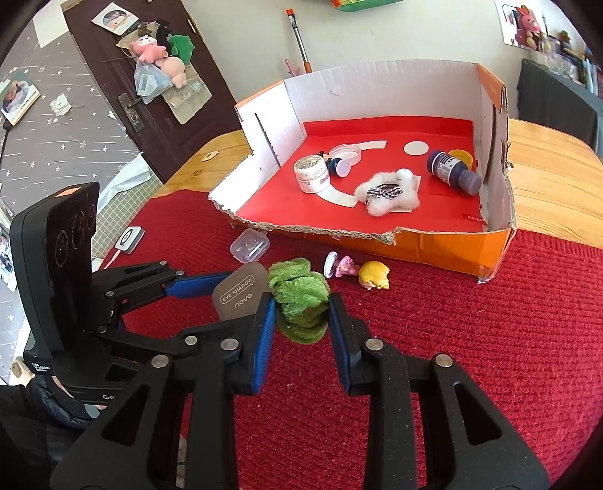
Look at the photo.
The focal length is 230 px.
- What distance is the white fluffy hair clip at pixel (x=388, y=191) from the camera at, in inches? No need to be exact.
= 7
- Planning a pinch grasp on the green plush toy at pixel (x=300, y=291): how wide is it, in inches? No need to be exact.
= 1
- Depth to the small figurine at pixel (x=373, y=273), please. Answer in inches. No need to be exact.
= 6
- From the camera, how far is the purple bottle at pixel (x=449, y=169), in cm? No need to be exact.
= 17
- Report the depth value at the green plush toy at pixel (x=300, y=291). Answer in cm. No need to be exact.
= 11
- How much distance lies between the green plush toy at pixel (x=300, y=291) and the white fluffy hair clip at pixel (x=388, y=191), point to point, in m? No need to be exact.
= 0.13
